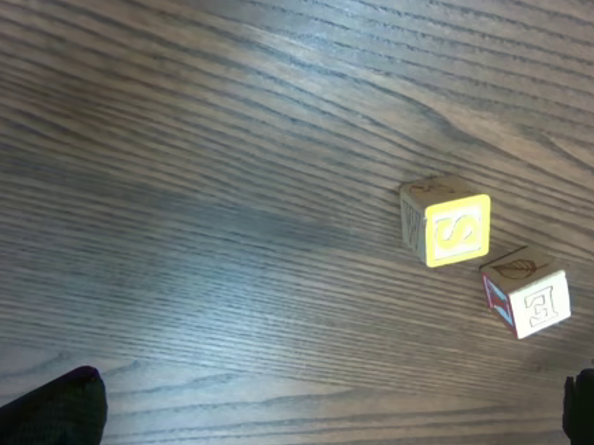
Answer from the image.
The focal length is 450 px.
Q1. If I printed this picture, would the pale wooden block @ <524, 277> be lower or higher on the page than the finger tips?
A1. Higher.

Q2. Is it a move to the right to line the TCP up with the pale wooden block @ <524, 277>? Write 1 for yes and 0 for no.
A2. 1

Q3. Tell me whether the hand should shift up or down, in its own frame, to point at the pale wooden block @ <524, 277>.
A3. Down.

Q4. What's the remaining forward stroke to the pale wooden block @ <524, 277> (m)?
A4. 0.117 m.

